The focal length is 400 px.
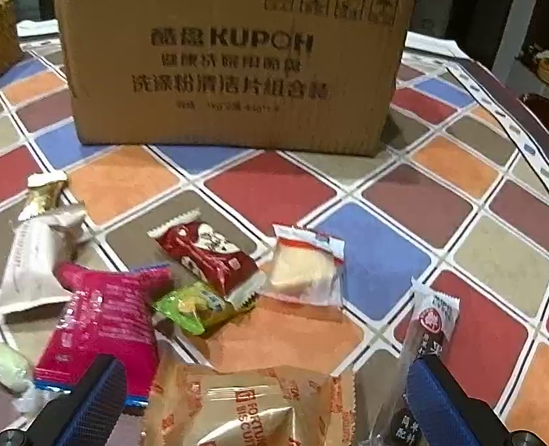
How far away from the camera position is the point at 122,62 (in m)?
0.239

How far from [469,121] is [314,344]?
0.322 m

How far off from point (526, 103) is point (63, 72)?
75.0cm

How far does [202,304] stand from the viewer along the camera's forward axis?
0.177 metres

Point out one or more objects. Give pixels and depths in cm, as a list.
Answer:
- cardboard box (232,49): 23.9 cm
- pale cake (303,274): 20.3 cm
- counter (489,212): 27.5 cm
- slim dark stick packet (398,422): 14.1 cm
- red packet (212,258): 19.3 cm
- small green packet (193,306): 17.3 cm

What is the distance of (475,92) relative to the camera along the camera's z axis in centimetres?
46.0

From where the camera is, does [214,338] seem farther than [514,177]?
No

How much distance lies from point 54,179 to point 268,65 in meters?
0.163

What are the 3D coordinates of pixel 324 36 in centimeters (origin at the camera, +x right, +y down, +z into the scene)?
(3.2, -11.7, 23.3)

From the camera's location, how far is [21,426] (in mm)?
135

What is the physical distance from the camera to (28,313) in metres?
0.178

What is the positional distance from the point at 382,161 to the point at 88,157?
0.227 m

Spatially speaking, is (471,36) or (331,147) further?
(471,36)

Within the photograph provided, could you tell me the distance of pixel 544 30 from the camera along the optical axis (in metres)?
1.846

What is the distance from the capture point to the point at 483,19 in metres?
2.479

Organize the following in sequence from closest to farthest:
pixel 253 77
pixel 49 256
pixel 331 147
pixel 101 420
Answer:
pixel 101 420 → pixel 49 256 → pixel 253 77 → pixel 331 147

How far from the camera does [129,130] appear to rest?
11.05 inches

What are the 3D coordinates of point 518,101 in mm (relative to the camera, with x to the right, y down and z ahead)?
(328, -167, 454)
